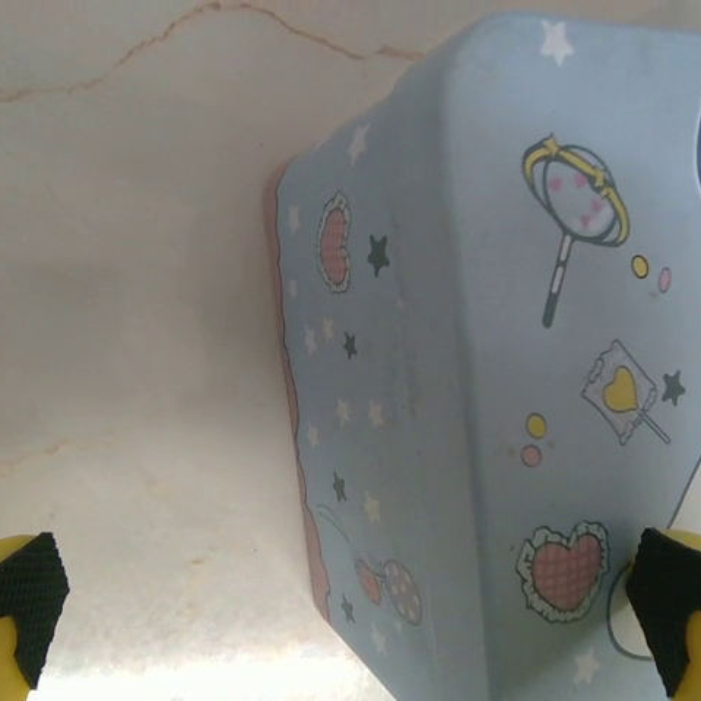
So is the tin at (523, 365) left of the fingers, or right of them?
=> Right
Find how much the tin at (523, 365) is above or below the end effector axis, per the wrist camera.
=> Up: 1.4 in
